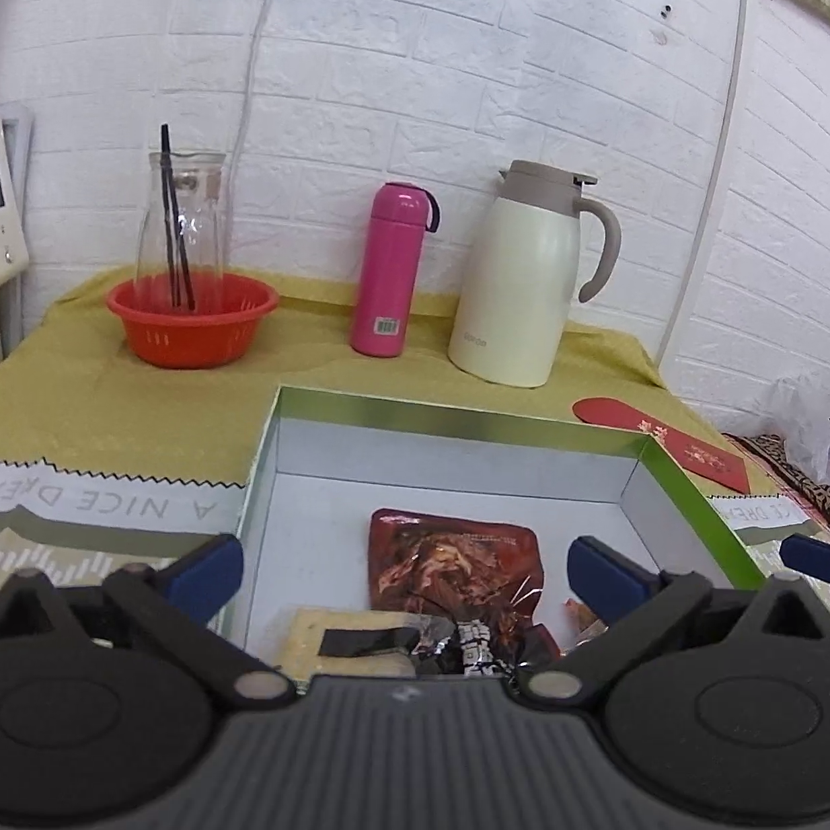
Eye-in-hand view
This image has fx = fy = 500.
[request] Of the cream thermos jug and the dark red snack packet at column 451, row 559, is the dark red snack packet at column 451, row 559 the one that isn't nearer the camera?
[reply] No.
[request] Suppose a straight sweep across the picture passes the pink bottle at column 395, row 270 and then the cream thermos jug. Does it end on the left or right side?
[reply] Right.
[request] In Hebrew reading order, which of the pink bottle at column 395, row 270 or the cream thermos jug would be read first?
[reply] The cream thermos jug.
